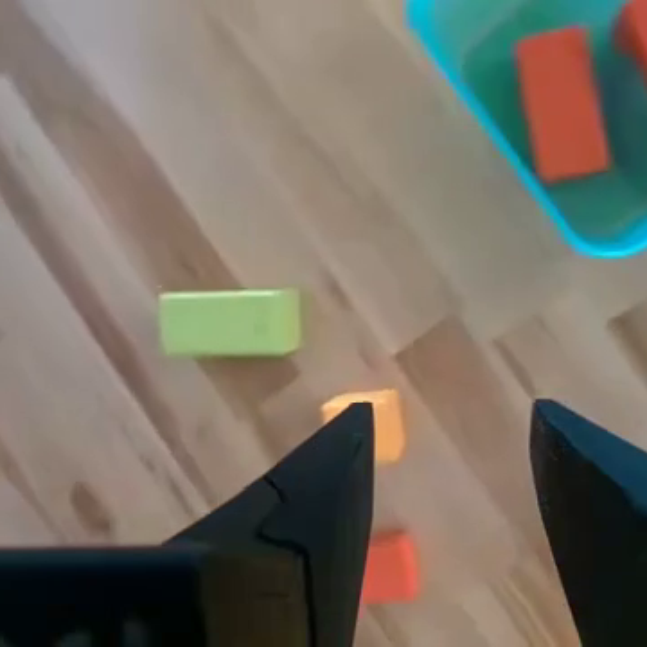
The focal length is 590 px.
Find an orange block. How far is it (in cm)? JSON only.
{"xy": [554, 54], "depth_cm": 24.4}
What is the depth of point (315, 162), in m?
0.288
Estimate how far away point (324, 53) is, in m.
0.283
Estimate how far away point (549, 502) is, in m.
0.094
